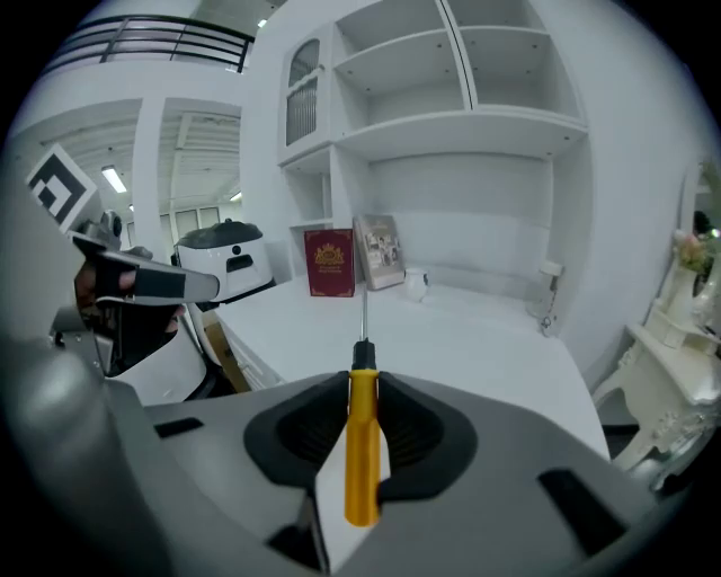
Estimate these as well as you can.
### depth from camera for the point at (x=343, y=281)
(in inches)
Approximately 22.0 in.

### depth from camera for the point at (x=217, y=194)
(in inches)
Approximately 142.0 in.

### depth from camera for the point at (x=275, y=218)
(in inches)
Approximately 44.1 in.

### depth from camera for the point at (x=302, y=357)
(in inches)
Approximately 12.3 in.

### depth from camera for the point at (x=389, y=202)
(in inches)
Approximately 26.5 in.

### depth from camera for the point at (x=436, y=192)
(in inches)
Approximately 22.2 in.

